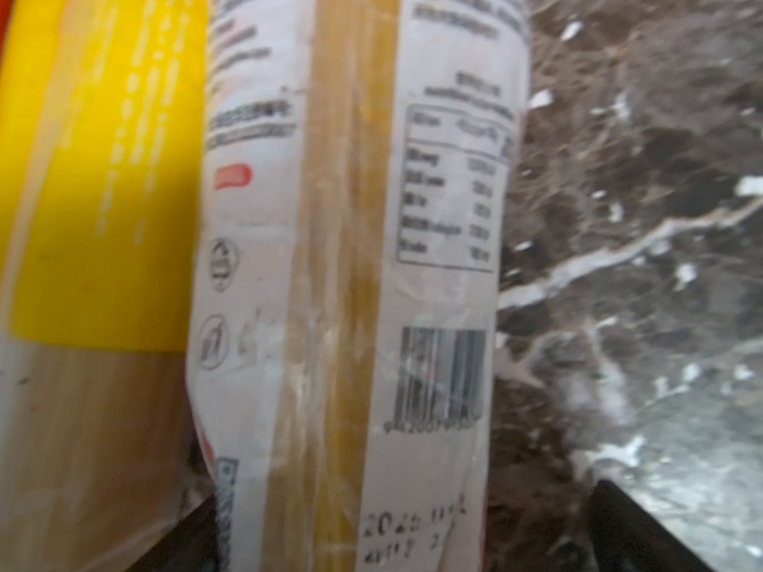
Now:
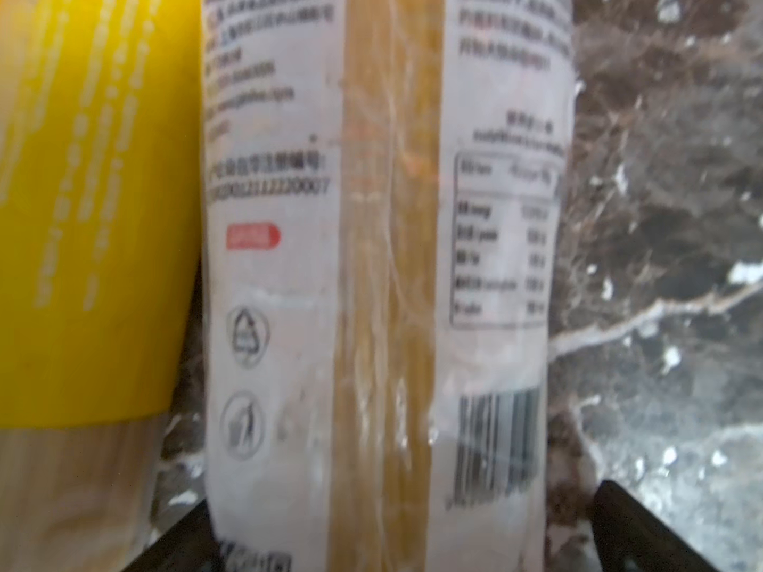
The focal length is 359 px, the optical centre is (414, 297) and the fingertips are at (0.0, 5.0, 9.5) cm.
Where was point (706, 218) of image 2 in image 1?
[709, 135]
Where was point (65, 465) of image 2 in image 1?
[116, 387]
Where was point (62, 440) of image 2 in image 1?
[112, 363]
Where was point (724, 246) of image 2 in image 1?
[730, 161]
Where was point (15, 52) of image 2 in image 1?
[79, 25]
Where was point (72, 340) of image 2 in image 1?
[122, 270]
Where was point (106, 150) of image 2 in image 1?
[153, 104]
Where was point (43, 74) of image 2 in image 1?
[102, 40]
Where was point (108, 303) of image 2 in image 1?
[153, 241]
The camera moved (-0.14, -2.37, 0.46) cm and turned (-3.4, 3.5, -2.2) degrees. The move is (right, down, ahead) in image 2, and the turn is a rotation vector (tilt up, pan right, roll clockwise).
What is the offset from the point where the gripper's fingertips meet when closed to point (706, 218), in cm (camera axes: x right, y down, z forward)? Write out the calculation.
Match in image 1: (709, 135)
Lens distortion: small
With the camera's turn undone = (709, 135) rotated by (3.4, -3.5, 2.2) degrees = (687, 128)
Shift in y = 128 − 218 = -90 px
Pixels from centre = 128 − 297 = -169 px
Depth = (focal length × move down − pixels from centre × move ahead) / shift = (359 × (-2.37) − (-169) × 0.46) / (-90) = (-850.83 − (-77.74)) / (-90) = -773.09 / (-90) = 8.6 cm
Right of the camera = (x − centre x) × depth / focal length = (706 − 414) × 8.6 / 359 = 7.0 cm
Down from the camera = (y − centre y) × depth / focal length = (218 − 297) × 8.6 / 359 = -1.9 cm
Offset = (right, down, depth) − fingertips = (7.0, -1.9, 8.6) − (0.0, 5.0, 9.5) = (7.0, -6.9, -0.9) cm
Would closing now pinch that exact spot? no
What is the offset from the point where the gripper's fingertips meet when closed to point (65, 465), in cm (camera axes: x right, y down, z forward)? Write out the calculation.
Match in image 1: (116, 387)
Lens distortion: small
With the camera's turn undone = (116, 387) rotated by (3.4, -3.5, 2.2) degrees = (78, 357)
Shift in y = 357 − 465 = -108 px
Pixels from centre = 357 − 297 = 60 px
Depth = (focal length × move down − pixels from centre × move ahead) / shift = (359 × (-2.37) − 60 × 0.46) / (-108) = (-850.83 − 27.6) / (-108) = -878.43 / (-108) = 8.1 cm
Right of the camera ≈ -7.9 cm
Down from the camera ≈ 3.6 cm
Offset = (right, down, depth) − fingertips = (-7.9, 3.6, 8.1) − (0.0, 5.0, 9.5) = (-7.9, -1.4, -1.4) cm
Would closing now pinch that exact spot? no
